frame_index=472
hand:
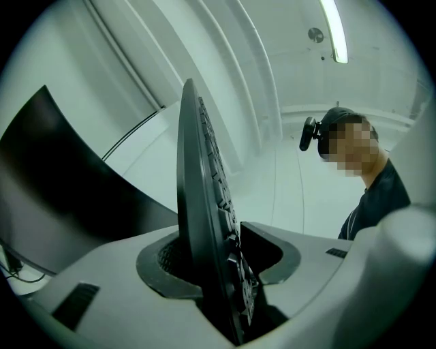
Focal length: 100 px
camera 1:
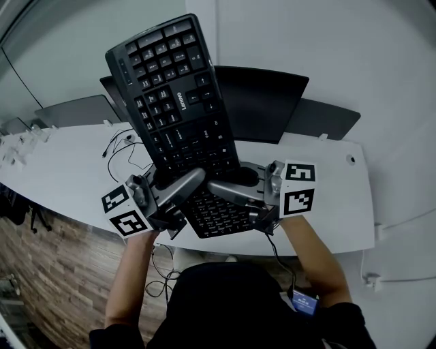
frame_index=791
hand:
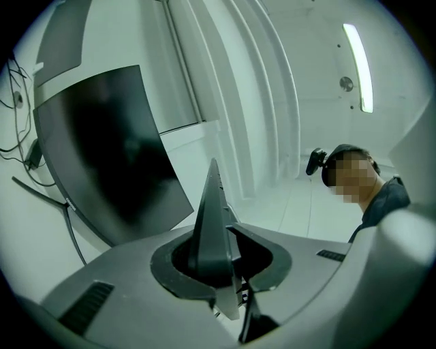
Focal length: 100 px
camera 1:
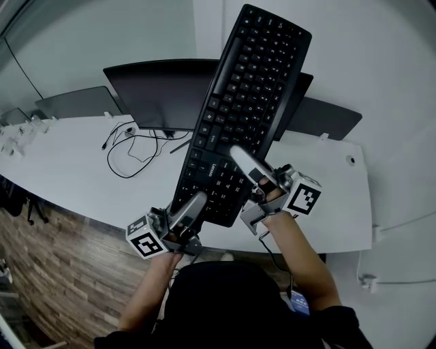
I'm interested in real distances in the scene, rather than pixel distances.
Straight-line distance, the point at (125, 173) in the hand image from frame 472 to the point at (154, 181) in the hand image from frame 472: 146 mm.
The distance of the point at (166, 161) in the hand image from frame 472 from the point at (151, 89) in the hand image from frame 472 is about 522 mm.
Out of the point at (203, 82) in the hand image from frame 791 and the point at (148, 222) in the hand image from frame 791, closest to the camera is the point at (148, 222) in the hand image from frame 791.
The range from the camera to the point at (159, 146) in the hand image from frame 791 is 314 mm.
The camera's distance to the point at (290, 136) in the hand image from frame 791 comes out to 740 mm.
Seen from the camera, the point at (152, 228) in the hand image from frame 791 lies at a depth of 326 mm.
